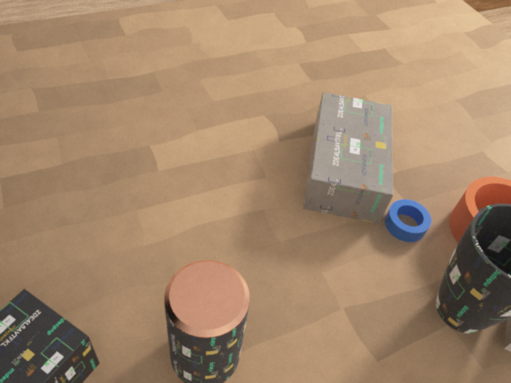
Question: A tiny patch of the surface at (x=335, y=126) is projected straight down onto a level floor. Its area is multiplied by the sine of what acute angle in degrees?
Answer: 90

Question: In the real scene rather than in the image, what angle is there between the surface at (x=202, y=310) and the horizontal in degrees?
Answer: 0

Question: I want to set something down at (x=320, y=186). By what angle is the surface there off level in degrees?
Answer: 90

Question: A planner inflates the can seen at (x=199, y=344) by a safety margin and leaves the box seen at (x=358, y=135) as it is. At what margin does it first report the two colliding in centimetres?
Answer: 18.0

